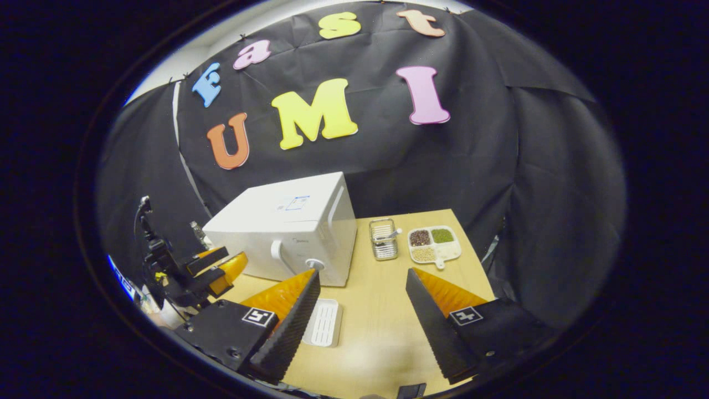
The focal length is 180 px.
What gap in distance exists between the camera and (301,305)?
0.091 m

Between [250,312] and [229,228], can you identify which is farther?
[229,228]

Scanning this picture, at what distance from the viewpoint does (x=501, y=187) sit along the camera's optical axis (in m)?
0.681

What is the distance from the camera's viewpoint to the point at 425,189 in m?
0.753

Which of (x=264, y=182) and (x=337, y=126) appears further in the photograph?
(x=264, y=182)

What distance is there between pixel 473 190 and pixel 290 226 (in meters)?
0.795

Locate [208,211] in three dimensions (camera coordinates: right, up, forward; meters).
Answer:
(-1.061, -0.055, 0.926)

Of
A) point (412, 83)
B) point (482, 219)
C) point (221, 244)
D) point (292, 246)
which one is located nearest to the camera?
point (292, 246)

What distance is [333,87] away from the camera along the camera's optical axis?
1.930 feet

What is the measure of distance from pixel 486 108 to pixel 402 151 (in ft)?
1.549

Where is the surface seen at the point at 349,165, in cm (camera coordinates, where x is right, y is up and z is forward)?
(-3.9, 18.8, 74.8)

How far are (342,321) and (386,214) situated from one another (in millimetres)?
591

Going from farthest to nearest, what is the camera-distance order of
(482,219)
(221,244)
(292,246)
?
(482,219) → (221,244) → (292,246)

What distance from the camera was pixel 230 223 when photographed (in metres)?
0.392

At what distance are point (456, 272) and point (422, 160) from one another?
508 millimetres

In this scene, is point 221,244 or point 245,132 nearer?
point 221,244

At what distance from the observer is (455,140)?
0.620 metres

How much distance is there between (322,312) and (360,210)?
0.564 meters

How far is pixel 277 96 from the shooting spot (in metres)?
0.605

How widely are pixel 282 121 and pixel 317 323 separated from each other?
2.830 ft

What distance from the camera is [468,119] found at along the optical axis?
0.559 m

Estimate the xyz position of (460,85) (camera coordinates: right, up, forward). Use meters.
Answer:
(0.424, 0.565, 0.480)

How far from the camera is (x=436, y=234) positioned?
548 mm
